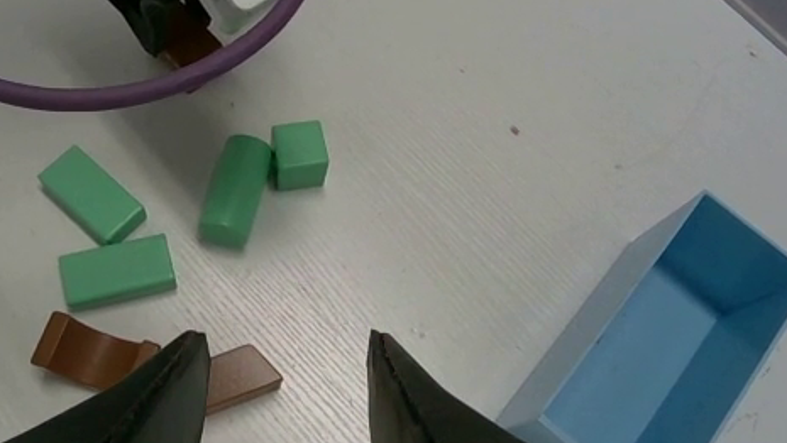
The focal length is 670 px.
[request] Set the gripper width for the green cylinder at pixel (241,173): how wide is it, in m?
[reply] 0.029 m
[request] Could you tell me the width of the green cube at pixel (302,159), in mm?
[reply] 31 mm
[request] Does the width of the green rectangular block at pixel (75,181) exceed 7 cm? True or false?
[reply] false
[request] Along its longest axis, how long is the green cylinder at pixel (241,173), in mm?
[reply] 65 mm
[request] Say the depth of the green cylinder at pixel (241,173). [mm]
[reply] 380 mm
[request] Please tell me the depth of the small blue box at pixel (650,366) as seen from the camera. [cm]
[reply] 39.5 cm
